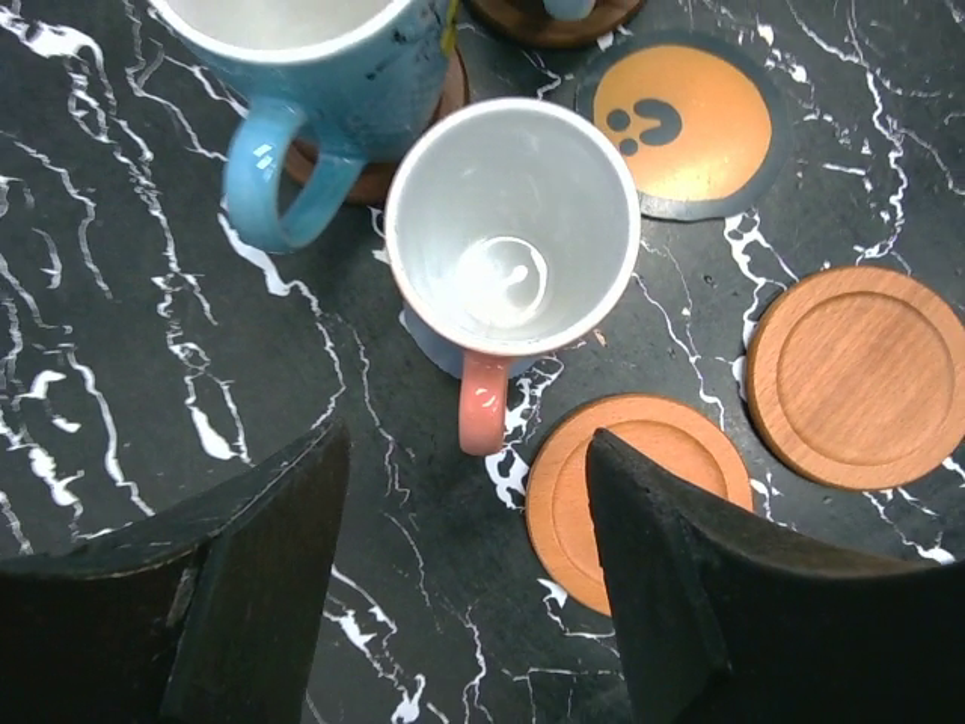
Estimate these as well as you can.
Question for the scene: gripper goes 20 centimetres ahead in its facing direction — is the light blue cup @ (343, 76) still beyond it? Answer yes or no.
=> no
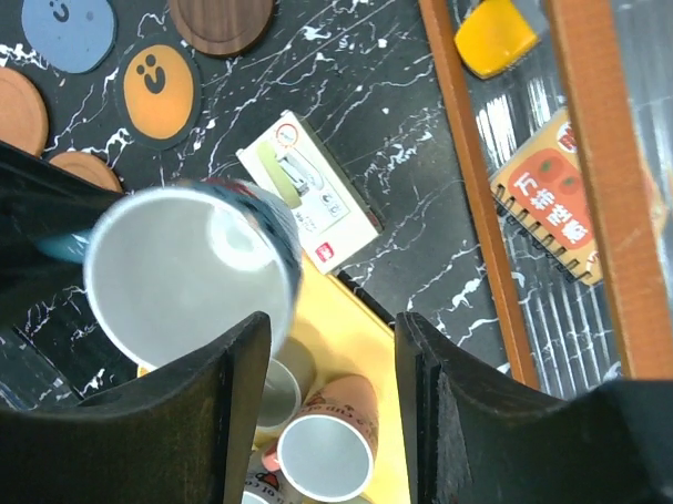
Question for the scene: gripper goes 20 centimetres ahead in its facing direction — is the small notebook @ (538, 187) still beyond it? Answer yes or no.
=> no
